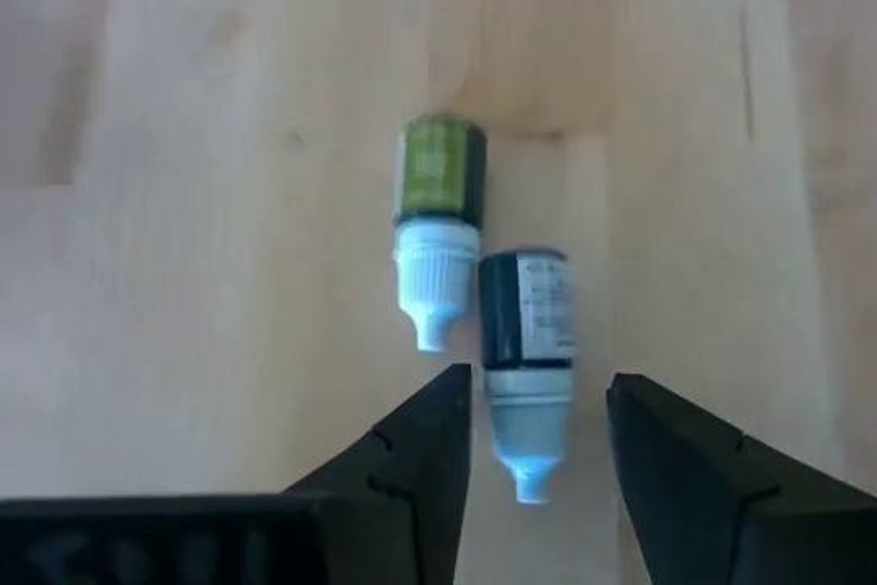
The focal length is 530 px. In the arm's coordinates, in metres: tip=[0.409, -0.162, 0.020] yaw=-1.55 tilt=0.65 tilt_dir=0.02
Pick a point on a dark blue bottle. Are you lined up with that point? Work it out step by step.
Dark blue bottle: pixel (523, 333)
Going straight down, the gripper lands at: (543, 389)
Error right in the picture ≈ -0.005 m
Error up in the picture ≈ 0.011 m
Picture right, in the arm's axes = (cos(yaw), sin(yaw)) = (cos(-1.55), sin(-1.55)) = (0.021, -1.000)
Picture up, in the arm's axes = (-sin(yaw), cos(yaw)) = (1.000, 0.021)
Move = error right * picture right + error up * picture up = -0.005 * (0.021, -1.000) + 0.011 * (1.000, 0.021) = (0.011, 0.005) m
Goal = tip + move = (0.409, -0.162) + (0.011, 0.005) = (0.420, -0.157) m
Length of the move = sqrt(0.011^2 + 0.005^2) = 0.012 m
Lined up (within 0.02 m)? 0.012 < 0.02, so yes
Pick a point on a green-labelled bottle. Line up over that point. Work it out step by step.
Green-labelled bottle: pixel (436, 187)
Going straight down, the gripper lands at: (543, 389)
Error right in the picture ≈ -0.023 m
Error up in the picture ≈ 0.043 m
Picture right, in the arm's axes = (cos(yaw), sin(yaw)) = (cos(-1.55), sin(-1.55)) = (0.021, -1.000)
Picture up, in the arm's axes = (-sin(yaw), cos(yaw)) = (1.000, 0.021)
Move = error right * picture right + error up * picture up = -0.023 * (0.021, -1.000) + 0.043 * (1.000, 0.021) = (0.043, 0.024) m
Goal = tip + move = (0.409, -0.162) + (0.043, 0.024) = (0.452, -0.138) m
Length of the move = sqrt(0.043^2 + 0.024^2) = 0.049 m
Lined up to begin with (within 0.02 m)? 0.049 >= 0.02, so no
